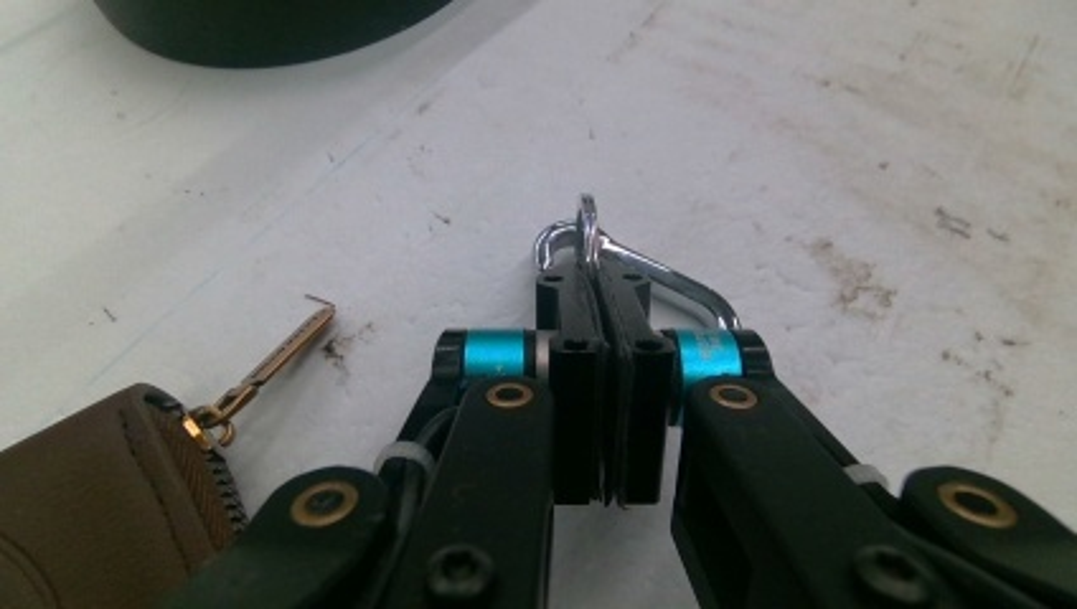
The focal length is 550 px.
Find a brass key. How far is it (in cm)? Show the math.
Location: (212, 417)
Edge pixels: (196, 440), (335, 309)
Apparent size = √((335 - 196)² + (440 - 309)²) = 191 px
Real size ≈ 3.9 cm
Depth = focal length × real size / apparent size = 550 × 3.9 / 191 = 11.2 cm
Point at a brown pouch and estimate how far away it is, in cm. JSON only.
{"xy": [120, 511], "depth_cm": 8.4}
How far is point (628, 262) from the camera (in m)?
0.12
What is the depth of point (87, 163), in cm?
15.5
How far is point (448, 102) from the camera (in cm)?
15.8
